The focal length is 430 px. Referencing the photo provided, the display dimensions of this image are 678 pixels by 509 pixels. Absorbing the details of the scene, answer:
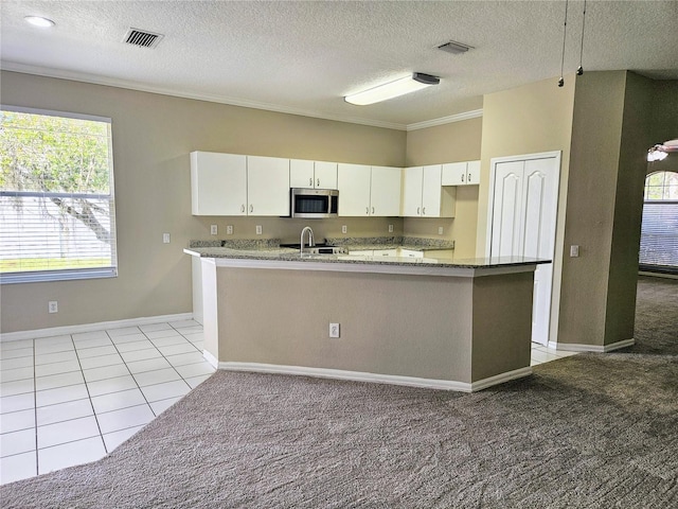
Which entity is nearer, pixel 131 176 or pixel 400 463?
pixel 400 463

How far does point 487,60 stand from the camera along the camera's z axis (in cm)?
378

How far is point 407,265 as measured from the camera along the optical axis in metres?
3.19

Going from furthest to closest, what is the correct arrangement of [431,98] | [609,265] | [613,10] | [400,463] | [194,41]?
1. [431,98]
2. [609,265]
3. [194,41]
4. [613,10]
5. [400,463]

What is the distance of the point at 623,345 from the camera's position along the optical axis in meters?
4.49

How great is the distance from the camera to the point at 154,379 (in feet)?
11.3

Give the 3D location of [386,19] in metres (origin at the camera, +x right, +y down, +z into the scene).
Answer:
(0.33, -1.65, 3.00)

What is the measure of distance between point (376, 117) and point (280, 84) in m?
2.01

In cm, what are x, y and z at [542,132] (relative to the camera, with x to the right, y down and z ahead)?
(210, -126, 439)

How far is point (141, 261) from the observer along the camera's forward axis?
495 centimetres

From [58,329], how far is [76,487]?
3.06 meters

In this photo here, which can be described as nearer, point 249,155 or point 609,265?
point 609,265

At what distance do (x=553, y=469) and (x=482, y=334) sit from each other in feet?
3.68

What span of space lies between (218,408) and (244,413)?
19cm

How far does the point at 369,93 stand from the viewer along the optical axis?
4.79 metres

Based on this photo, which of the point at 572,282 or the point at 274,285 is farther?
the point at 572,282

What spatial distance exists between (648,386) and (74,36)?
17.6 ft

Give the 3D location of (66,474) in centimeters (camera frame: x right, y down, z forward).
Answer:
(-139, 112, 218)

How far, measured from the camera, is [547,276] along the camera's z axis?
444 cm

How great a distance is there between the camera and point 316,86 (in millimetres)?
4680

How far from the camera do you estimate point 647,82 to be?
14.0 ft

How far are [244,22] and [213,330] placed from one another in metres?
2.46

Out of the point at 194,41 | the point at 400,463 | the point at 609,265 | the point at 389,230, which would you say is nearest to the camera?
the point at 400,463
